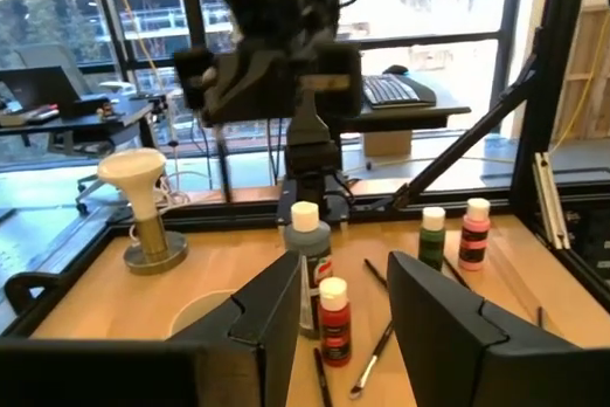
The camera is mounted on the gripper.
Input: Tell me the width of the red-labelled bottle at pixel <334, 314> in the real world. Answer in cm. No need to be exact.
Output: approximately 3 cm
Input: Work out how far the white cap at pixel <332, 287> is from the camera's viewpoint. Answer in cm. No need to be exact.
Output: approximately 37 cm
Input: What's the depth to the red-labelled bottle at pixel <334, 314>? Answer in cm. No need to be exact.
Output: approximately 37 cm
